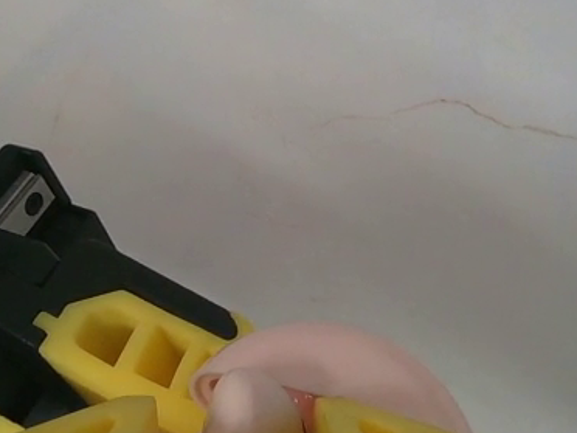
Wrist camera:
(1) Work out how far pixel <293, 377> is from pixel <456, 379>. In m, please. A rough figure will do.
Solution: 0.19 m
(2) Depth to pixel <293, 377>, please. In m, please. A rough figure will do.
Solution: 0.10 m
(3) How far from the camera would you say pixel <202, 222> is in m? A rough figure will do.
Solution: 0.34 m
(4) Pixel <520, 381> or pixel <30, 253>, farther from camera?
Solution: pixel <520, 381>
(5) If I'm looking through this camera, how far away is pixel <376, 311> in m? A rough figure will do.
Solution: 0.29 m
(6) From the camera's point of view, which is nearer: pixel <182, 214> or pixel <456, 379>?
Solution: pixel <456, 379>
